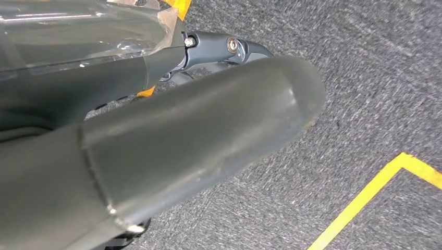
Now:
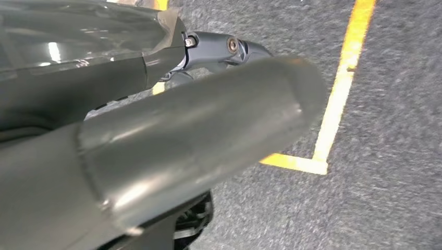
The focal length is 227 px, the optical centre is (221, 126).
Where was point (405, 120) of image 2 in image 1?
[335, 152]
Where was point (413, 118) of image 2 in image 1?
[341, 153]
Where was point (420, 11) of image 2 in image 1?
[366, 70]
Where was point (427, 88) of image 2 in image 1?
[356, 131]
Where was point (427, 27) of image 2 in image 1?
[368, 84]
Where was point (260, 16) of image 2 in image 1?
[241, 30]
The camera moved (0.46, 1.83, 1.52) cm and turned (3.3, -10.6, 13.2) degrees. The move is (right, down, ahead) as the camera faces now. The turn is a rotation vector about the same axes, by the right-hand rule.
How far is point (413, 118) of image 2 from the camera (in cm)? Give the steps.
In image 1: (341, 153)
Lens distortion: small
With the camera's turn undone = (341, 153) rotated by (-3.3, 10.6, -13.2) degrees = (407, 133)
Shift in y = 133 − 118 = 15 px
Pixels from centre = 133 − 126 = 7 px
Depth = (focal length × move down − pixels from centre × move ahead) ÷ shift = (227 × 1.83 − 7 × 1.52) ÷ 15 = (415.41 − 10.64) ÷ 15 = 404.77 ÷ 15 = 27.0 cm
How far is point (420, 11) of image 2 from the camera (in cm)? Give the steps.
In image 1: (366, 70)
Lens distortion: small
With the camera's turn undone = (366, 70) rotated by (-3.3, 10.6, -13.2) degrees = (411, 36)
Shift in y = 36 − 11 = 25 px
Pixels from centre = 36 − 126 = -90 px
Depth = (focal length × move down − pixels from centre × move ahead) ÷ shift = (227 × 1.83 − (-90) × 1.52) ÷ 25 = (415.41 − (-136.8)) ÷ 25 = 552.21 ÷ 25 = 22.1 cm
